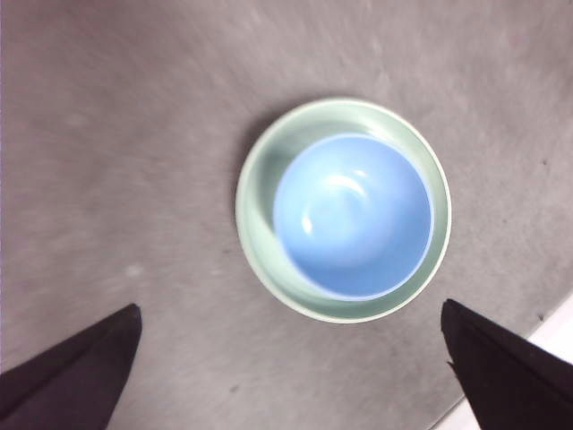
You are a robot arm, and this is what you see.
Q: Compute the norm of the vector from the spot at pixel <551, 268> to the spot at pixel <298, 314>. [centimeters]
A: ~27.2 cm.
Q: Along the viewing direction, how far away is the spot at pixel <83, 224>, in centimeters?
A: ~34.8 cm.
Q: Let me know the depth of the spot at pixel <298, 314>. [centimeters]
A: ~37.7 cm.
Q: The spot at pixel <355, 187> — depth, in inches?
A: ~15.2 in.
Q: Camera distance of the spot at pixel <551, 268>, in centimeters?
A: ~42.6 cm.
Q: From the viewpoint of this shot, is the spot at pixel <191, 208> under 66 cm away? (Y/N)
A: Y.
